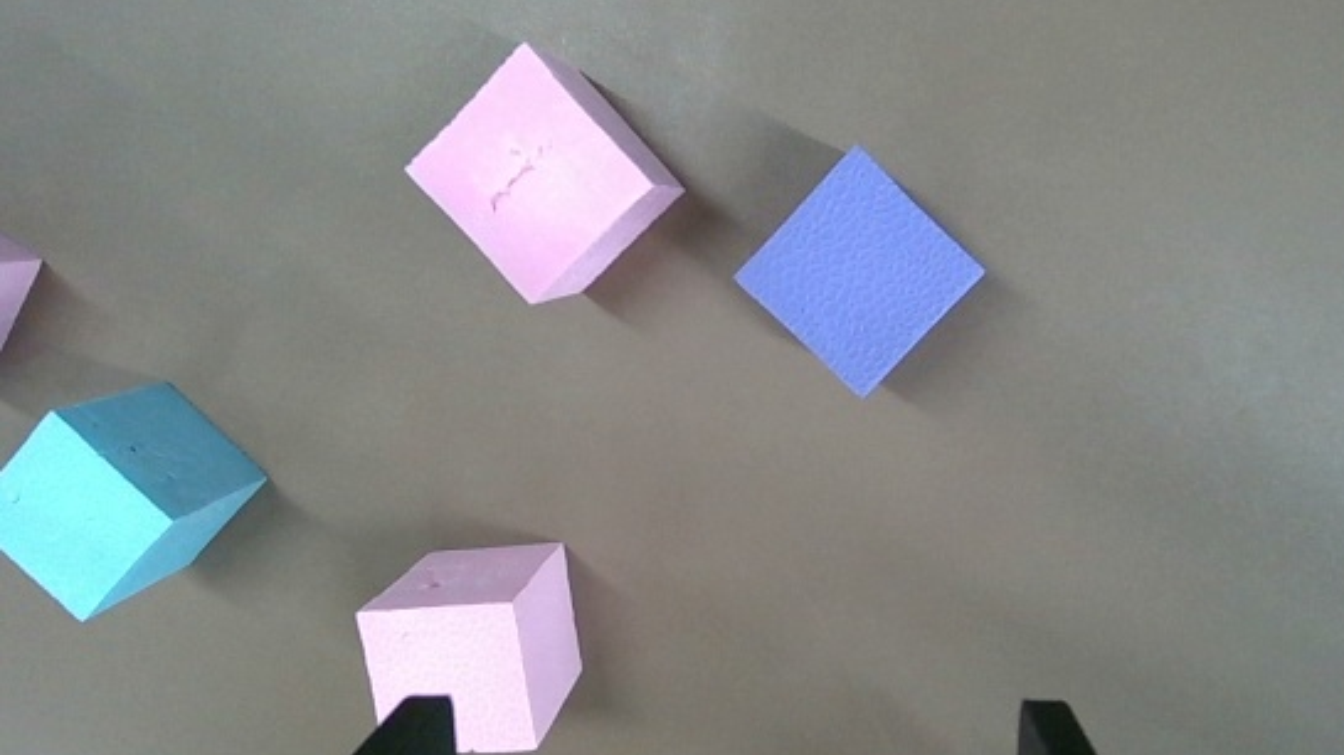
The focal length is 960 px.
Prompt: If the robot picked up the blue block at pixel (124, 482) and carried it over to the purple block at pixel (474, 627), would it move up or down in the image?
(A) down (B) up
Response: (A)

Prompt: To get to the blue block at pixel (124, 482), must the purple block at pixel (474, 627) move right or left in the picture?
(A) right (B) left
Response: (B)

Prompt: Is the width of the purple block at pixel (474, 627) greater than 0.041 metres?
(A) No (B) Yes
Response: (B)

